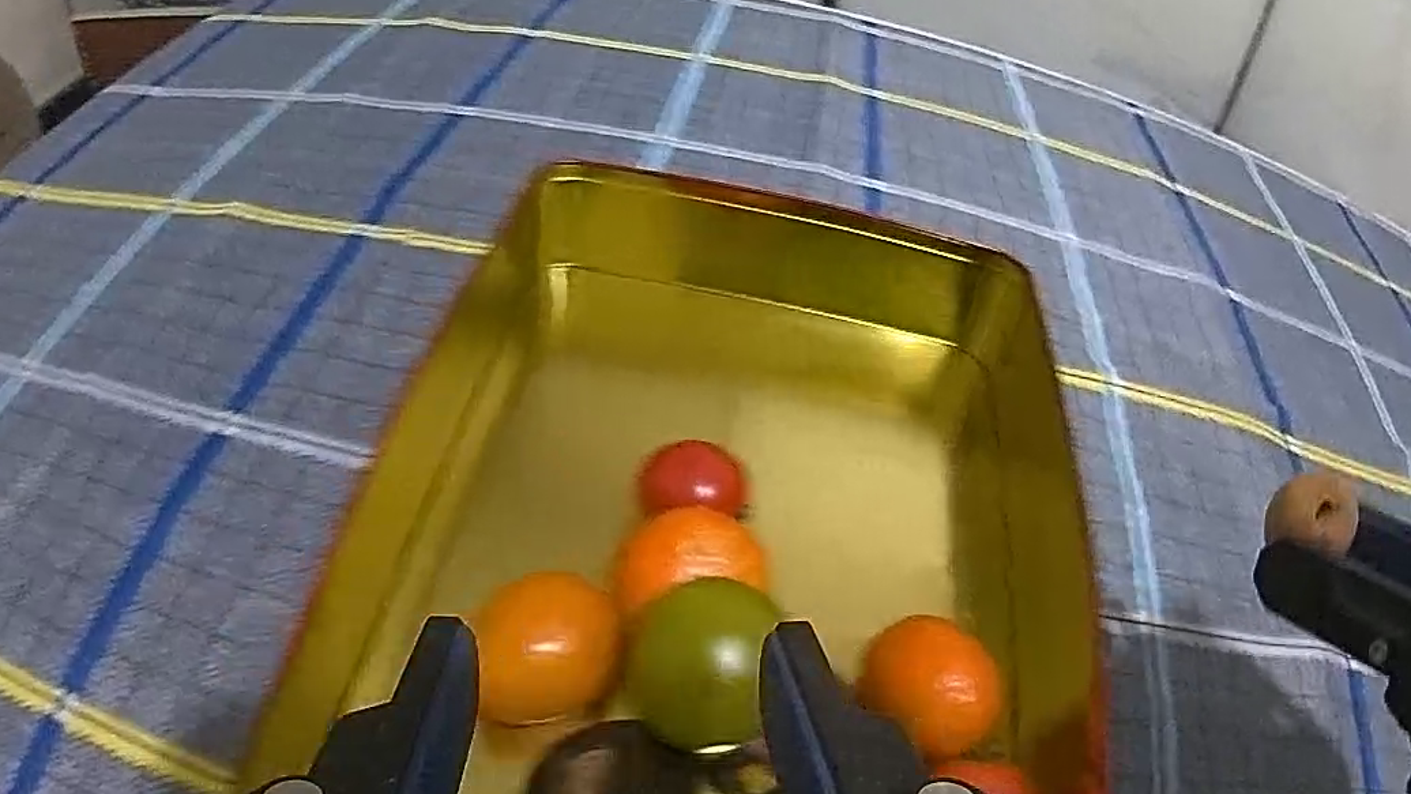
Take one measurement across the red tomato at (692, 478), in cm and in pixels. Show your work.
Real size: about 2.9 cm
Opposite edges: (638, 478), (745, 478)
Size in the image = 745 - 638 = 107 px
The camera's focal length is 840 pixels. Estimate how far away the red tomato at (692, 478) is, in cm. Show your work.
Depth = focal length * real size / size in the image = 840 * 2.9 / 107 = 22.8 cm
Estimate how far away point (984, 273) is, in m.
0.271
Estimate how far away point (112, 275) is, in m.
0.307
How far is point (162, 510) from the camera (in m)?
0.235
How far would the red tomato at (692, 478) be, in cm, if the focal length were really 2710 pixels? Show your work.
Depth = focal length * real size / size in the image = 2710 * 2.9 / 107 = 73.4 cm
